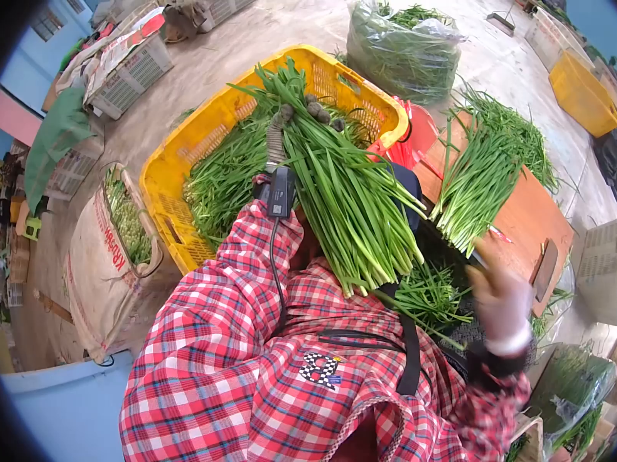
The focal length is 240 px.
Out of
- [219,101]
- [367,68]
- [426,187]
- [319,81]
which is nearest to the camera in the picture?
[426,187]

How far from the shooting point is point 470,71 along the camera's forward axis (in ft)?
3.076

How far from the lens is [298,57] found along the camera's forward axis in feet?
2.078

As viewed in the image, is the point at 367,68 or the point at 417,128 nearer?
the point at 417,128

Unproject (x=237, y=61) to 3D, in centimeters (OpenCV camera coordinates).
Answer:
(-44.5, -99.1, 109.1)

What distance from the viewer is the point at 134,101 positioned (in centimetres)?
115.0

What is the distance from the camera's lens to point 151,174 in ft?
1.960

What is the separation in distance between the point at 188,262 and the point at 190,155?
38.4 cm

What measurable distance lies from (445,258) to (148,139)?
1.525 meters

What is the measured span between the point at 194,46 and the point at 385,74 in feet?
4.653

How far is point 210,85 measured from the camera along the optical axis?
106.8 centimetres

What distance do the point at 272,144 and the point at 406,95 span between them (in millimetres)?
829

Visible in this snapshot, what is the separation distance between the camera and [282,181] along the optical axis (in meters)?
0.323

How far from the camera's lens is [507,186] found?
480mm

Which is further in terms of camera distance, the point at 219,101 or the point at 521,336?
the point at 219,101

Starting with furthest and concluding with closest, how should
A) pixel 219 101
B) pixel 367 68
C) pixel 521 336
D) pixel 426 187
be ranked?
1. pixel 367 68
2. pixel 219 101
3. pixel 426 187
4. pixel 521 336

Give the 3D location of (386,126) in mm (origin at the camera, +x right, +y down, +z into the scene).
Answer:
(214, -296, 593)

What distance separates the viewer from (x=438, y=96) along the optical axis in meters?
0.844

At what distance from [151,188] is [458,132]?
35.69 inches

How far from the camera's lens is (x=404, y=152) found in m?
0.801

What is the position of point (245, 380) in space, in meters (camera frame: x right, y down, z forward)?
(-0.053, 0.118, 0.156)

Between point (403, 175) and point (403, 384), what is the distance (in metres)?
0.338
